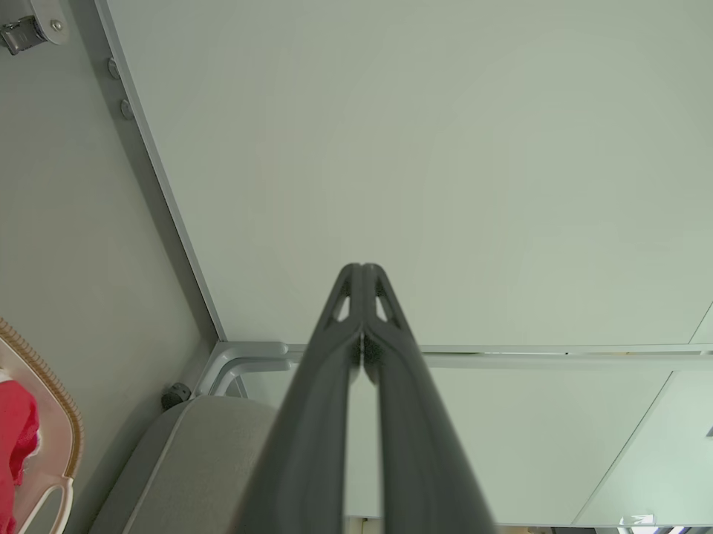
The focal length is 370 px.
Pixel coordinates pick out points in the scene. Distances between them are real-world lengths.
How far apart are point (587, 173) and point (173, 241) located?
2.799ft

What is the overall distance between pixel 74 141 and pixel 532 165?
2.482ft

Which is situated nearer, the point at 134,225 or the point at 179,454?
the point at 179,454

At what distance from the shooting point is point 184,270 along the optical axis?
0.880 m

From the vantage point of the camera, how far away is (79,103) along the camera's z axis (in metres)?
0.566

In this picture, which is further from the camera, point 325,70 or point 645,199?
point 645,199

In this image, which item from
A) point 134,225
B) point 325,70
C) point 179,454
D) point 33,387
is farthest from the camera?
point 134,225

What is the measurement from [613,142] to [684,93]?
0.110 meters

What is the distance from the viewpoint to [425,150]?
61.5 centimetres

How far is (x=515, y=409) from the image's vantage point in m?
0.988

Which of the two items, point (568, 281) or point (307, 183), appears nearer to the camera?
point (307, 183)

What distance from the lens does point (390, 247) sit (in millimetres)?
743

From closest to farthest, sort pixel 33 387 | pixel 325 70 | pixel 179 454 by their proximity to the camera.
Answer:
pixel 33 387 < pixel 325 70 < pixel 179 454

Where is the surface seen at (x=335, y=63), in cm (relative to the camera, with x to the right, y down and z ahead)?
(-3.2, -31.6, 54.7)

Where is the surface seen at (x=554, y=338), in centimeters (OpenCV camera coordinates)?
(46.8, 16.9, 86.2)

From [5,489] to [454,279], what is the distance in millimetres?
726

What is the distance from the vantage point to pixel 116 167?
0.655 m

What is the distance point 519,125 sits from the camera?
572 mm

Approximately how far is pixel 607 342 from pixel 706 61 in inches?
23.42

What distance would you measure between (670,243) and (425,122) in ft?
1.697

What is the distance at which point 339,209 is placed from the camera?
697mm

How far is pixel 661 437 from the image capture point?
100.3 centimetres

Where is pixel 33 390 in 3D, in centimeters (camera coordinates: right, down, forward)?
(-34.6, 13.3, 37.4)
